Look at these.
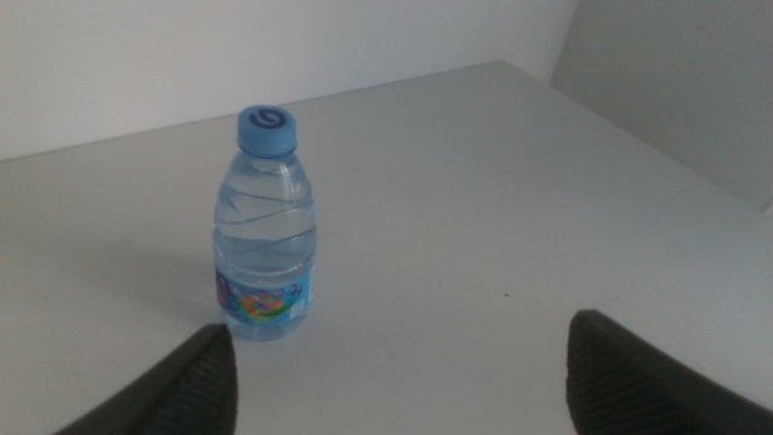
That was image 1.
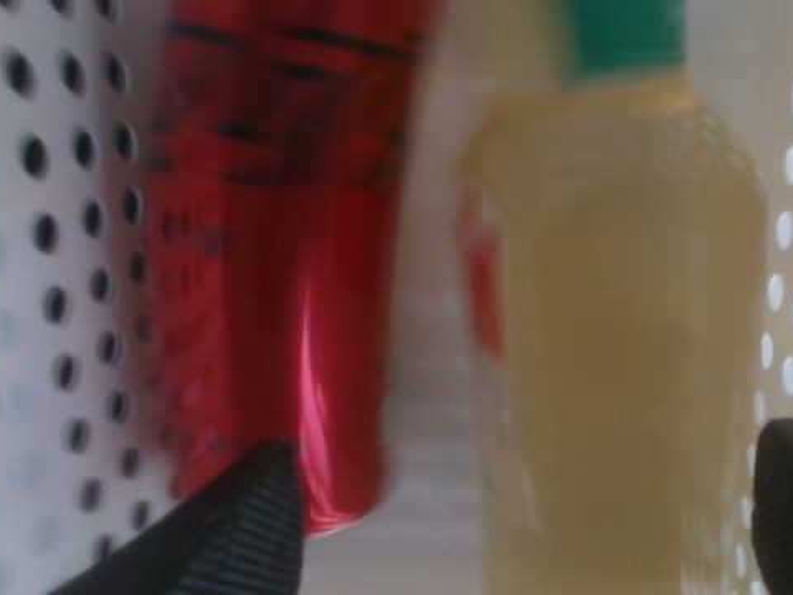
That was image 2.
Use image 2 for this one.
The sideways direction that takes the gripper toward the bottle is right.
